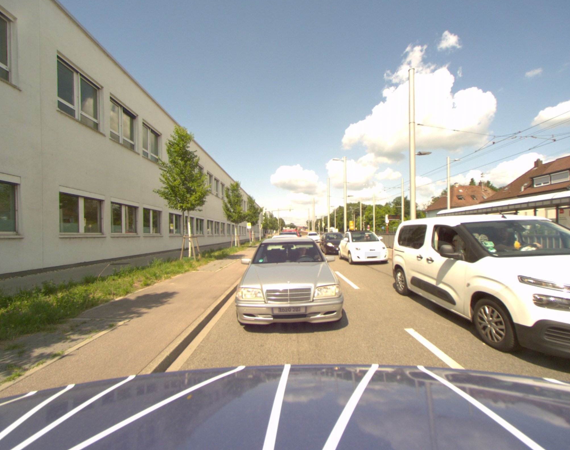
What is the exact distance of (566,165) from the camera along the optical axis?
1277 inches

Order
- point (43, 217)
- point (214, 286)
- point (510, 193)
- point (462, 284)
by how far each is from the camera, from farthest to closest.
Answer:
point (510, 193), point (43, 217), point (214, 286), point (462, 284)

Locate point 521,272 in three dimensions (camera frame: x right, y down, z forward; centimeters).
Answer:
(287, 59, 309)

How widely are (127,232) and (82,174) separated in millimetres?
3979

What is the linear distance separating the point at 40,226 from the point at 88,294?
190 inches

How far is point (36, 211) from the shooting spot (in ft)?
29.0

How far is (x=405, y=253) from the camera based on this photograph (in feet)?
18.4

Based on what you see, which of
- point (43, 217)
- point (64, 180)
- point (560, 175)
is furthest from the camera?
point (560, 175)

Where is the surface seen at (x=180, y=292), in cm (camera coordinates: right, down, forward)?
(-280, 181, 689)

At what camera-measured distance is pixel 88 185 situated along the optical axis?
1118 cm

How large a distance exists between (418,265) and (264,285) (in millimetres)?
2975

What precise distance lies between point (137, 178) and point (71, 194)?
15.5 ft

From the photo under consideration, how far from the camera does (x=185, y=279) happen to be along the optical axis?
8.58 m

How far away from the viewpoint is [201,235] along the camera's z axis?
25.4 metres

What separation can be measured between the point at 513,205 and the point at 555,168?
27.0 m

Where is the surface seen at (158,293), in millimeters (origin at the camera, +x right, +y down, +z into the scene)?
(-3273, 1779, 6691)

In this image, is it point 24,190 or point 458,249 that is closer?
point 458,249

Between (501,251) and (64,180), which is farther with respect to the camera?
(64,180)

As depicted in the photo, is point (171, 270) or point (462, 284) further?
point (171, 270)

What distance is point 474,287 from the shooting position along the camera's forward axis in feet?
11.1

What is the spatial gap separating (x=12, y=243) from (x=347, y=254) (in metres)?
12.0

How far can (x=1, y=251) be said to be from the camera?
772 cm

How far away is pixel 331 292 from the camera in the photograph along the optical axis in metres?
3.87
